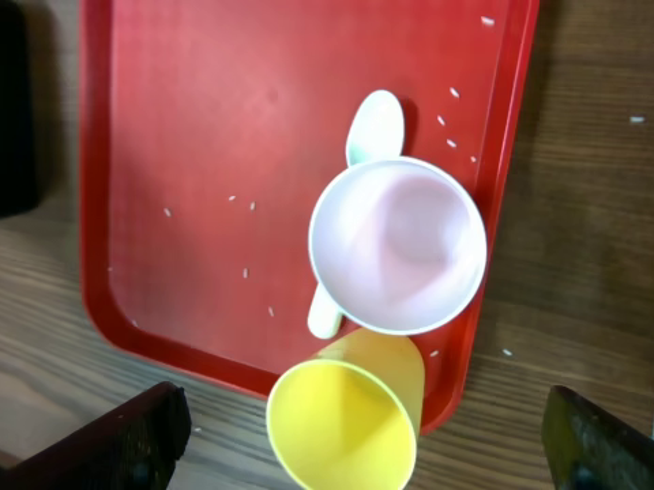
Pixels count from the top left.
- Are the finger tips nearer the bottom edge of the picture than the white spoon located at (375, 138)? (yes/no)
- yes
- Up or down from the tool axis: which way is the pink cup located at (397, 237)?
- down
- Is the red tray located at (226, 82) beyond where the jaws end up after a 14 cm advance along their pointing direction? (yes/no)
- yes
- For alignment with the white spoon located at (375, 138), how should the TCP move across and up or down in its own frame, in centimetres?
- 0.7 cm right, 2.1 cm up
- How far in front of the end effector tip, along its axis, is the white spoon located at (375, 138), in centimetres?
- 18.6 cm
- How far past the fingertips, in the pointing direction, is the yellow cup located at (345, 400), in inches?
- 5.5 in
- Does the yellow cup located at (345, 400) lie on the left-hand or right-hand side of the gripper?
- left
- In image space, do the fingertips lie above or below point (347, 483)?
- above
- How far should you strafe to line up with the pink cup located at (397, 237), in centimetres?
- 2.1 cm right
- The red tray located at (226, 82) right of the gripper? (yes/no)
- no
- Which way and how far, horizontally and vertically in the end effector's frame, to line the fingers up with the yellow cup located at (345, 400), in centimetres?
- 1.1 cm left, 13.5 cm down
